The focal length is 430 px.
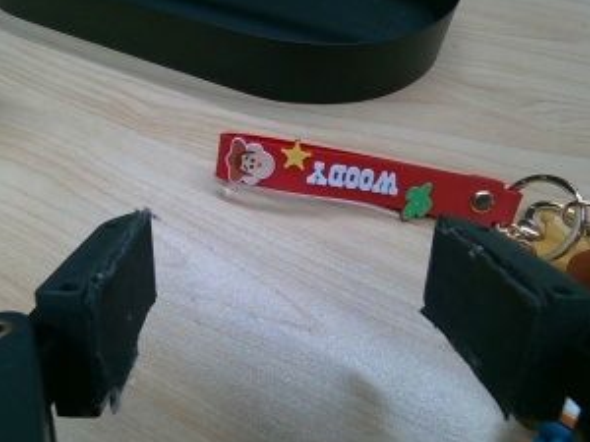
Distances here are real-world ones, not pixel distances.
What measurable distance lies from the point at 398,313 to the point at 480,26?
0.204 meters

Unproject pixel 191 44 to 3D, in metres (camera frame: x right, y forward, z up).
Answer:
(-0.048, 0.194, 0.082)

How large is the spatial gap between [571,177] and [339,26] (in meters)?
0.140

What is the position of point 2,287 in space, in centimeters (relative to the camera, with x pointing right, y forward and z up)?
(-9.4, 12.8, -2.1)

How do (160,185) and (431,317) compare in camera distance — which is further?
(160,185)

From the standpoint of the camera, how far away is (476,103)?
0.212 metres

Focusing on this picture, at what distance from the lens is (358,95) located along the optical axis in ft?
0.662

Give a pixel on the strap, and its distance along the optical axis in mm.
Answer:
[360,175], 155 mm

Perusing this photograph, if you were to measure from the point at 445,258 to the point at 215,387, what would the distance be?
70 millimetres

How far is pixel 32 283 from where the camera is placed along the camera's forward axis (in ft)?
0.427

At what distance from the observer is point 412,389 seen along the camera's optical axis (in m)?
0.123

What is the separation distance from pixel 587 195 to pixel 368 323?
110 mm

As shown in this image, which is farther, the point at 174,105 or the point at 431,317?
the point at 174,105

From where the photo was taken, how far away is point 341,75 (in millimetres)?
191

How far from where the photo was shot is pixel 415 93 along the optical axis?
21.3cm

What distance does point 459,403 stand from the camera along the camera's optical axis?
122 mm

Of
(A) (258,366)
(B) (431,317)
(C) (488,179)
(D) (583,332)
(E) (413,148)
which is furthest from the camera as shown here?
(E) (413,148)

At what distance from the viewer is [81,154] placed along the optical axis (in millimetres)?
168
